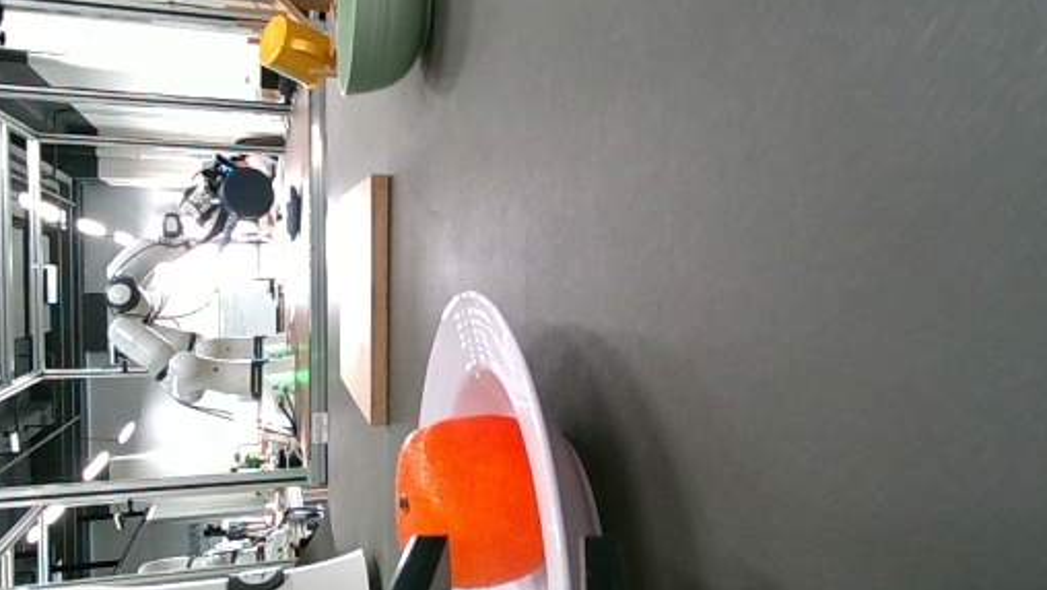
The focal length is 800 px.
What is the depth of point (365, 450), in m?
0.924
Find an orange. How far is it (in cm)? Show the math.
Position in the image: (462, 473)
Edges: (450, 419), (479, 587)
Apparent size = √((479 − 450)² + (587 − 419)²) = 170 px
True size ≈ 6.3 cm
Depth = focal length × true size / apparent size = 800 × 6.3 / 170 = 29.6 cm
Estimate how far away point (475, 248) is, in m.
0.448
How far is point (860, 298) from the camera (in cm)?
16.0
